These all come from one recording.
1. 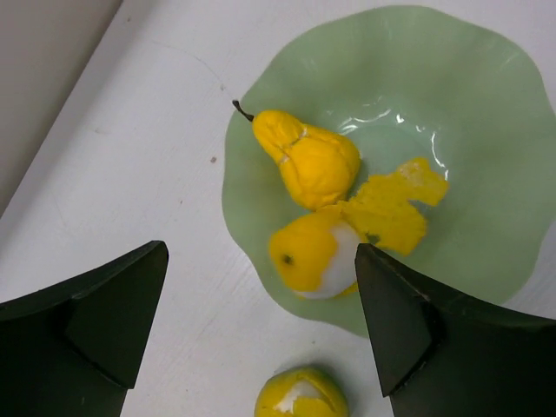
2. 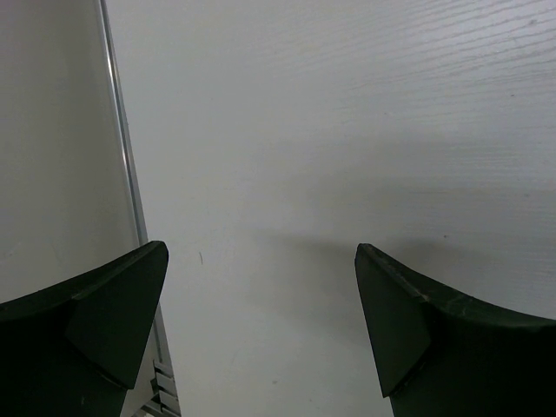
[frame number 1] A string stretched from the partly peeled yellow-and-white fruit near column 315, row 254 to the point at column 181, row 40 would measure 29cm.
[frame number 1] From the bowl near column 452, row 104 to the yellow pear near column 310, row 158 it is 11cm.
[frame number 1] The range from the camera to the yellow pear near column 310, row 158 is 24cm.
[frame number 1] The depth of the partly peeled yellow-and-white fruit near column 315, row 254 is 20cm.
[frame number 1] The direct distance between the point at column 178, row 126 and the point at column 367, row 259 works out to 29cm.
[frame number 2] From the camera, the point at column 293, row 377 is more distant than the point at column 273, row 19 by 6cm.
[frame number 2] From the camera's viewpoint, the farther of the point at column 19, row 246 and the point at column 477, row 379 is the point at column 19, row 246.
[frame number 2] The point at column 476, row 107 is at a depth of 20cm.
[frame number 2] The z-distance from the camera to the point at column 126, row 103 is 36cm.
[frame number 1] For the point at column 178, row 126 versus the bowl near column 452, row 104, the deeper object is the point at column 178, row 126.
